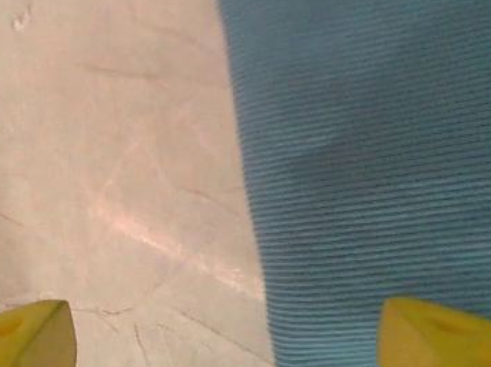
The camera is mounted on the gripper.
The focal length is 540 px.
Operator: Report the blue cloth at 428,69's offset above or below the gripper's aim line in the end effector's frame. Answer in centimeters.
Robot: The gripper should go 3.0 cm up.
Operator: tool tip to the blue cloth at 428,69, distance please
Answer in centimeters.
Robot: 7.4 cm from the fingertips.
